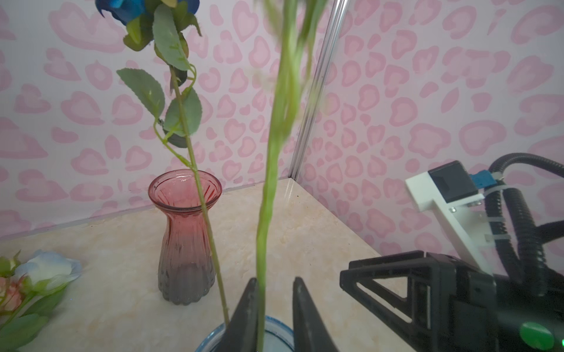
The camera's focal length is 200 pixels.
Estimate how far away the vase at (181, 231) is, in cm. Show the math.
Actual size ≈ 22.2 cm
Edge pixels: (175, 170), (189, 303)
Apparent size = √((189 - 175)² + (303 - 170)²) = 134 px
Depth = focal length × actual size / apparent size = 200 × 22.2 / 134 = 33.1 cm
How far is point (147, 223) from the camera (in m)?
0.492
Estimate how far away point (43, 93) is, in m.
0.354
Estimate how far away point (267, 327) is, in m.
0.162
